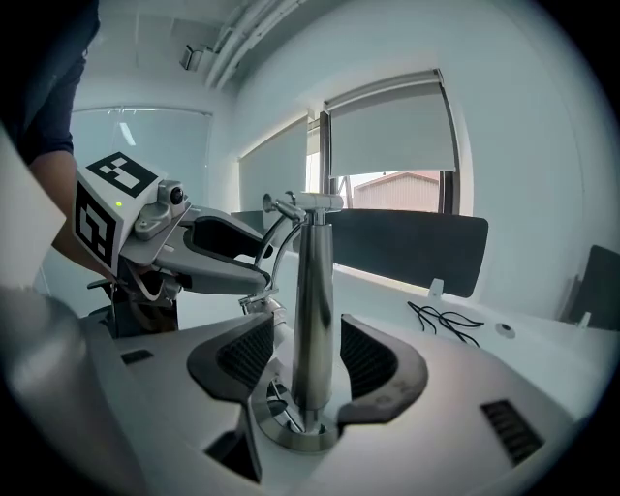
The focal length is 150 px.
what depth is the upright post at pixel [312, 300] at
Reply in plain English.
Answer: From the lens, the upright post at pixel [312, 300] is about 0.10 m away.
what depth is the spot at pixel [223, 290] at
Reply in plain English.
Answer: From the lens, the spot at pixel [223, 290] is about 0.12 m away.
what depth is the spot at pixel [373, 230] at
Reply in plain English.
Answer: From the lens, the spot at pixel [373, 230] is about 0.49 m away.
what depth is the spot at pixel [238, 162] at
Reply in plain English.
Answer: From the lens, the spot at pixel [238, 162] is about 1.66 m away.
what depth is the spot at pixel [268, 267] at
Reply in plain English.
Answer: From the lens, the spot at pixel [268, 267] is about 0.63 m away.
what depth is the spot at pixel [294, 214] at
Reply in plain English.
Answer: From the lens, the spot at pixel [294, 214] is about 0.09 m away.
